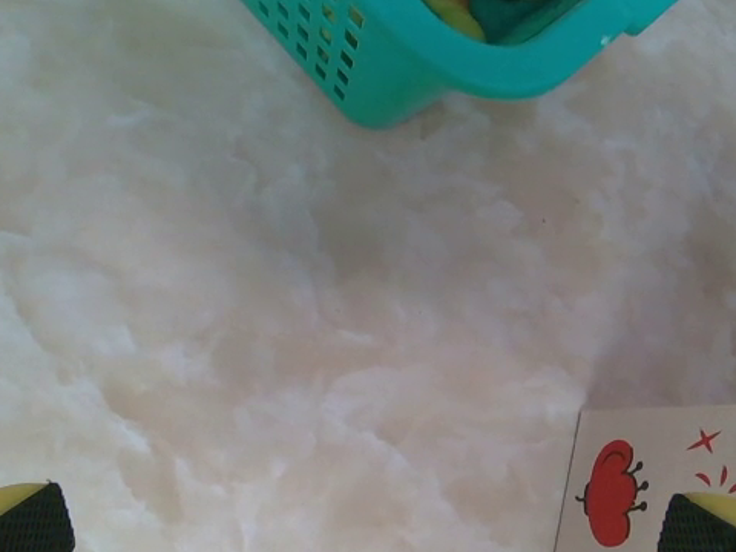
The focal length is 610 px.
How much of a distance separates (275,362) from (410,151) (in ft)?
0.35

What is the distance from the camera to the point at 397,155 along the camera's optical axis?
25.6 centimetres

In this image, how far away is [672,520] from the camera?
0.301 feet

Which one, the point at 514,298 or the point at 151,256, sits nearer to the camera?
the point at 151,256

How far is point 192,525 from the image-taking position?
19.7 centimetres

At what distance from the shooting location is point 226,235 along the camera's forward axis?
22.6cm

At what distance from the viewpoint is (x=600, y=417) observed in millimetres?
238

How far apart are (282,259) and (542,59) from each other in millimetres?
118

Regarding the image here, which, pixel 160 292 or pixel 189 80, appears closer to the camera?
pixel 160 292

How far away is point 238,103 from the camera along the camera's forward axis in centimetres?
24.1

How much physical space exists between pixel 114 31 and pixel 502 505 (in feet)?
0.78

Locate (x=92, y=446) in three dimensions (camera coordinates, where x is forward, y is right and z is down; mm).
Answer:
(195, -91, 56)

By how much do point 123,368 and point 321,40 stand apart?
13.2cm

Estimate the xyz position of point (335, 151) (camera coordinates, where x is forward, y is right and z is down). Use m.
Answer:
(0.248, -0.013, -0.051)

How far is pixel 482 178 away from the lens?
0.869ft

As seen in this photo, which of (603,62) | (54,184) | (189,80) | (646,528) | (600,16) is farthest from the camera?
(603,62)

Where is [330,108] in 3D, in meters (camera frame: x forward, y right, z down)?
(0.252, -0.016, -0.069)

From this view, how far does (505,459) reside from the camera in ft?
0.77

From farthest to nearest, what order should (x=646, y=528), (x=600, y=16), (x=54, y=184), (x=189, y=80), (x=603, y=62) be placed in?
(x=603, y=62), (x=189, y=80), (x=54, y=184), (x=646, y=528), (x=600, y=16)

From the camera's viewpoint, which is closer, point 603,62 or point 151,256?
point 151,256

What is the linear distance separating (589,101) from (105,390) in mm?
249

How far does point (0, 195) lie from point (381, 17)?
0.15 meters

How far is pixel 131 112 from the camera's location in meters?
0.23
